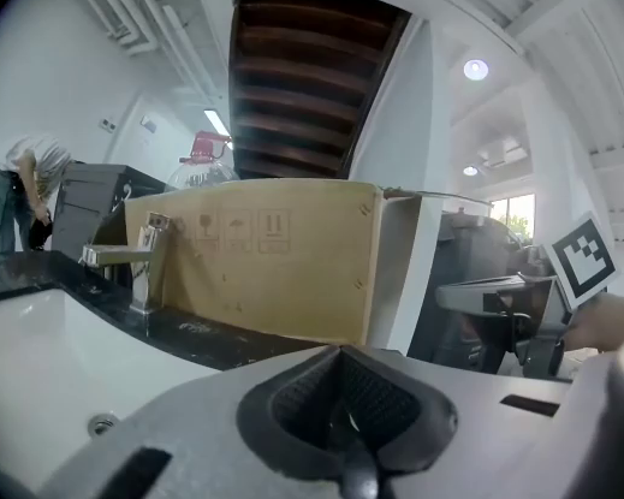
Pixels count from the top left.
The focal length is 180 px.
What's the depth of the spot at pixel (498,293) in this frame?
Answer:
I'd estimate 11.1cm.
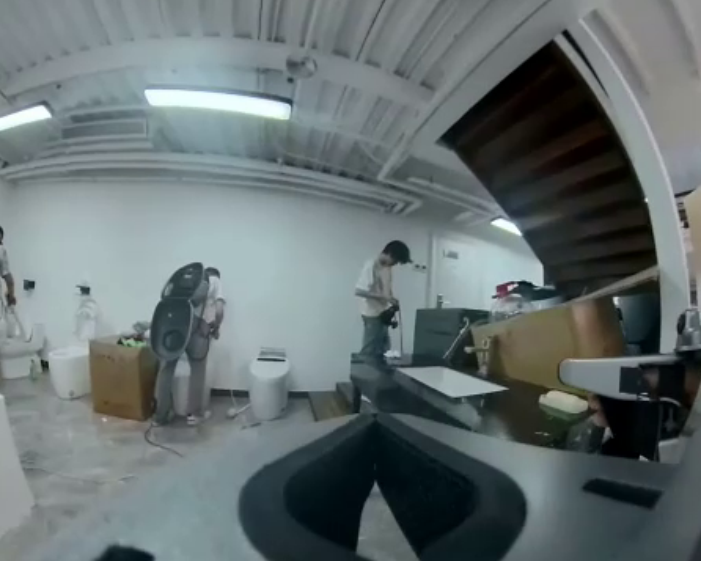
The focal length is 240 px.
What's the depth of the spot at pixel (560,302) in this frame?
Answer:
I'd estimate 148.5cm.
